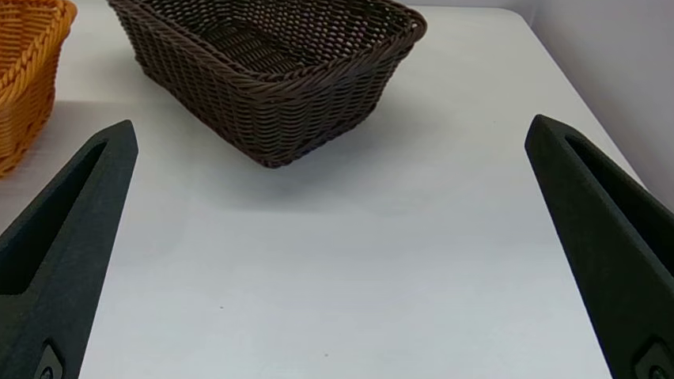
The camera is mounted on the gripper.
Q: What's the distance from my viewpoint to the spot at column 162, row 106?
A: The spot at column 162, row 106 sits about 474 millimetres away.
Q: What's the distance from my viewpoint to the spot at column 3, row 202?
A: The spot at column 3, row 202 sits about 373 millimetres away.
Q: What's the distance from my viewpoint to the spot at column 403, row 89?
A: The spot at column 403, row 89 sits about 518 millimetres away.
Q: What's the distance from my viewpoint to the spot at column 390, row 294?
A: The spot at column 390, row 294 sits about 339 millimetres away.
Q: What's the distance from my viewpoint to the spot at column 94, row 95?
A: The spot at column 94, row 95 sits about 484 millimetres away.
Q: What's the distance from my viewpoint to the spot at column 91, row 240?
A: The spot at column 91, row 240 sits about 90 millimetres away.
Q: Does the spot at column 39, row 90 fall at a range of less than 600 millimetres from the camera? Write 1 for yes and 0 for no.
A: 1
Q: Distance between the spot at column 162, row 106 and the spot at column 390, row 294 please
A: 284 millimetres or so.
